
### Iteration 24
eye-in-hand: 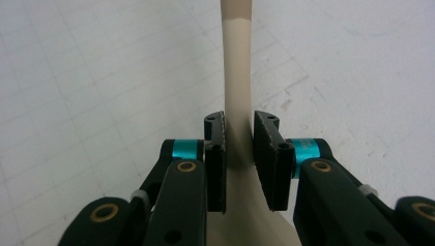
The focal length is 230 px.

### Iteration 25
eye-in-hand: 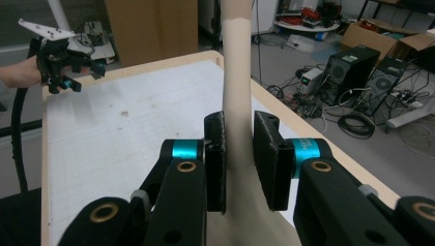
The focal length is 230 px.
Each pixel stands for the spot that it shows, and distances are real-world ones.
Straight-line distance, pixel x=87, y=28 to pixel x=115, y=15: 0.503 m.
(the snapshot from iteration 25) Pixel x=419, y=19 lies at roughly 2.319 m from the camera.
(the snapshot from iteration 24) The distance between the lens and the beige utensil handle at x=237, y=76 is 0.101 m.
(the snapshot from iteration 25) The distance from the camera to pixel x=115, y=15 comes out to 1.756 m.
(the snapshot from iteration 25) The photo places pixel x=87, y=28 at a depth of 2.060 m.
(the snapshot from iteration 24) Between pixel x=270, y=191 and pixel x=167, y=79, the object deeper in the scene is pixel x=167, y=79.
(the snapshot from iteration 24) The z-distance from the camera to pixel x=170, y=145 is 0.082 m.
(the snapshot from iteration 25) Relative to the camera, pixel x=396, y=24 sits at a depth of 2.497 m.
